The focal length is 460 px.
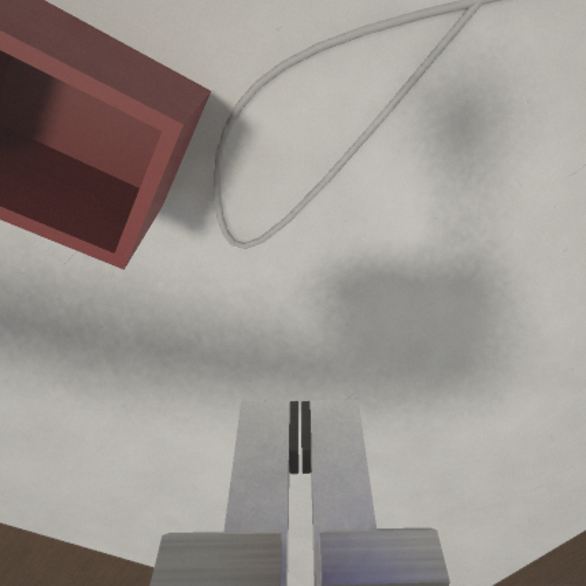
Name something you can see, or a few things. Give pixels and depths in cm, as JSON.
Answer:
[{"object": "bin", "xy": [48, 126], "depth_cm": 22.9}]

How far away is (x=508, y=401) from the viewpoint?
344 millimetres

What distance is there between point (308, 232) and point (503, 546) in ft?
1.30

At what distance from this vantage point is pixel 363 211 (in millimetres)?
258

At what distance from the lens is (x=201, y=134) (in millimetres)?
234

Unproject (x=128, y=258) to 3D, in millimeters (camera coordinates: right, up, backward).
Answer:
(-69, 15, -195)

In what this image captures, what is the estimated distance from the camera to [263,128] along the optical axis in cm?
23.2

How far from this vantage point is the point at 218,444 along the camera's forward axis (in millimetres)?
367

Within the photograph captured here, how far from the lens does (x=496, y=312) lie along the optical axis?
29.8cm

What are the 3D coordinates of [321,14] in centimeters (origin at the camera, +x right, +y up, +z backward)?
(1.3, 12.8, -20.3)

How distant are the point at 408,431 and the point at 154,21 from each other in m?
0.32

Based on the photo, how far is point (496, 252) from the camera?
10.74 inches

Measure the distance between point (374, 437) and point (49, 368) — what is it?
242 millimetres

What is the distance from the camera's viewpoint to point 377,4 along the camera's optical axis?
0.20 m
